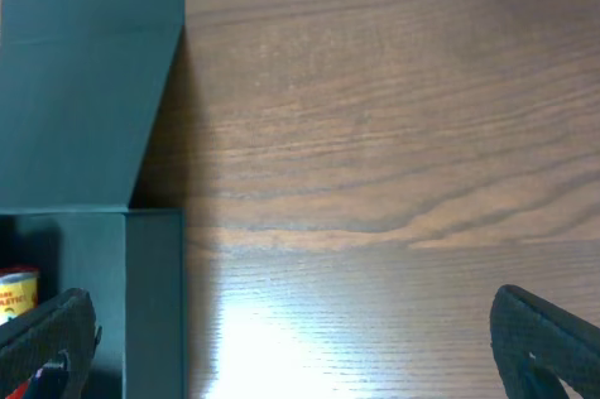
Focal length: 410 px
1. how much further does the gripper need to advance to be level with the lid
21.5 centimetres
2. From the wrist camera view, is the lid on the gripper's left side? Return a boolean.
true
